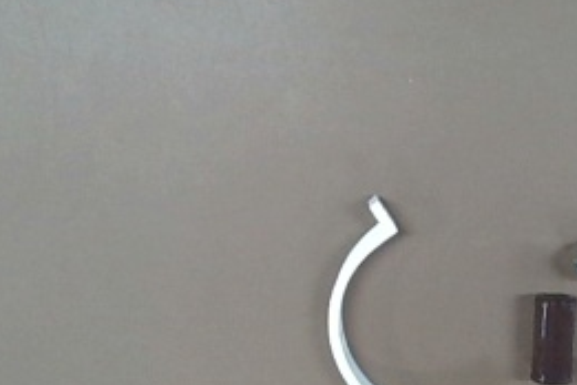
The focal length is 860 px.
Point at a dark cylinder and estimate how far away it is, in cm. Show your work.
Position in the image: (553, 335)
Edge pixels: (551, 384), (555, 295)
Size in the image = sqrt((555 - 551)^2 + (384 - 295)^2) = 89 px
Actual size ≈ 6.2 cm
Depth = focal length * actual size / size in the image = 860 * 6.2 / 89 = 59.9 cm
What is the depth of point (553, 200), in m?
0.600
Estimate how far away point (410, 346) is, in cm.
62.8
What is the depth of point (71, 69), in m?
0.599
